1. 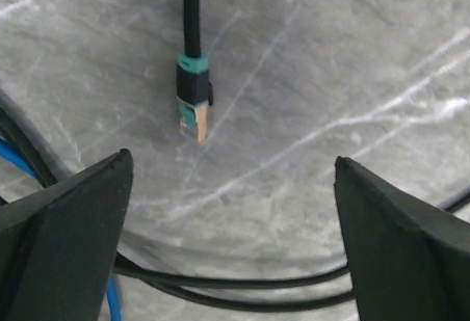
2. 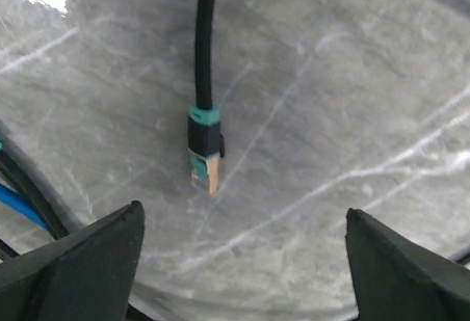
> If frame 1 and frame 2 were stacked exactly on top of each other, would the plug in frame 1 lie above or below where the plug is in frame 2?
above
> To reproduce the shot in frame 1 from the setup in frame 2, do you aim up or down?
down
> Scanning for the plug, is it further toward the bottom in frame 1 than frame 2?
no
